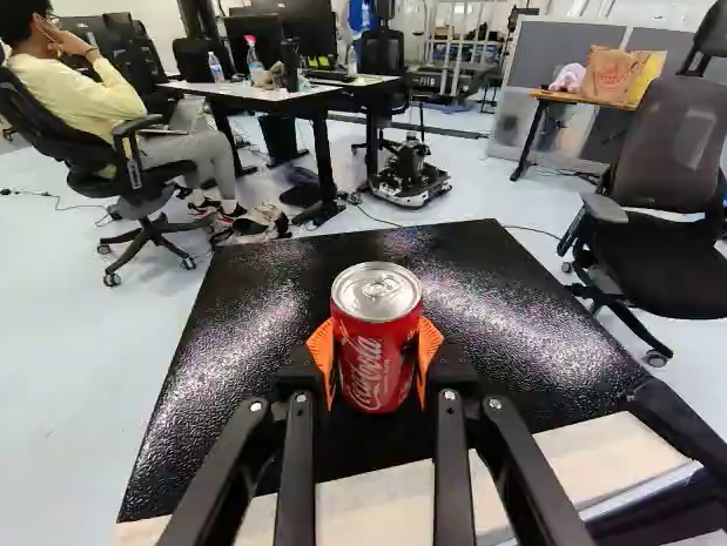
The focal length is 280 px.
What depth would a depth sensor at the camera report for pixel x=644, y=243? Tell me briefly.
The camera's distance to pixel x=644, y=243 comes out to 96.5 centimeters.
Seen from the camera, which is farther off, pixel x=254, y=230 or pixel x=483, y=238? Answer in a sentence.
Of pixel x=254, y=230 and pixel x=483, y=238, the one sitting further away is pixel x=254, y=230.
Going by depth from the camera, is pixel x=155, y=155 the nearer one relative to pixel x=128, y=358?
No.
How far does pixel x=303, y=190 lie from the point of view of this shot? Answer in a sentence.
In this image, the depth of pixel x=303, y=190 is roughly 246.1 centimeters.
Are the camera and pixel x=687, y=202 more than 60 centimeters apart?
Yes.
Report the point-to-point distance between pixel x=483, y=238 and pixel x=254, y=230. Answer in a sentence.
Measured point to point, pixel x=483, y=238 and pixel x=254, y=230 are 158.1 centimeters apart.
